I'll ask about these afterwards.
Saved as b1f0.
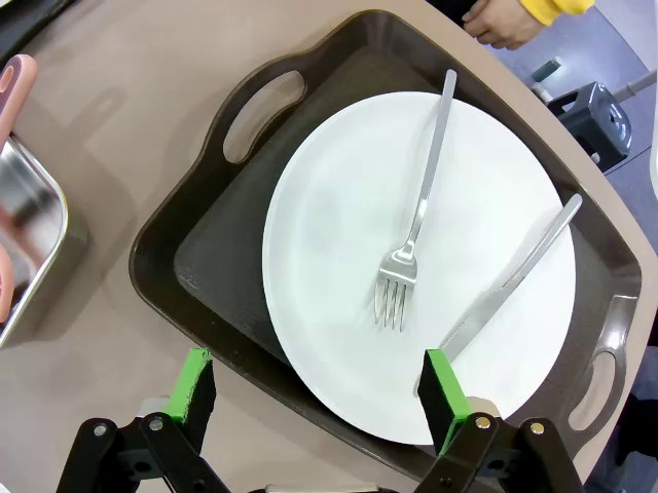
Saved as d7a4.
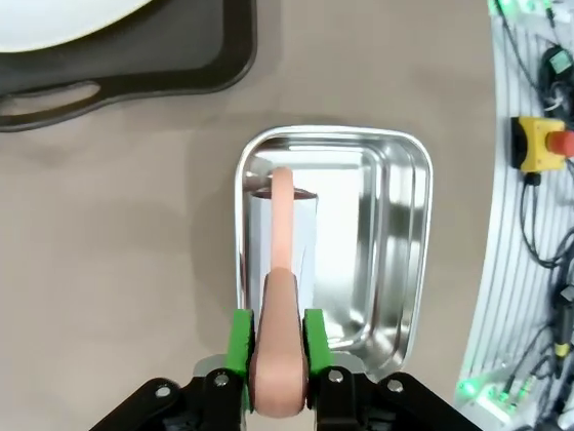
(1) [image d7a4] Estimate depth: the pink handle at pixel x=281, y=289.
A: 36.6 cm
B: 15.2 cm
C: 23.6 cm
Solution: B
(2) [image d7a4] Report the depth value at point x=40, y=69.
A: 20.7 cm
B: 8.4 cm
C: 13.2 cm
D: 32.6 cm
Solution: A
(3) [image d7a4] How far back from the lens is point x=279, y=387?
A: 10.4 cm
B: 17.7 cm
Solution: A
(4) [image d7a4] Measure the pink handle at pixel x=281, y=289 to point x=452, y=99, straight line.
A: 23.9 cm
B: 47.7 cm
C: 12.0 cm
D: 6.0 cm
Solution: A
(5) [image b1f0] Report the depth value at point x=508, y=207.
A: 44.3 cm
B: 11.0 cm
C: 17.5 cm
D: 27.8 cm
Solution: D
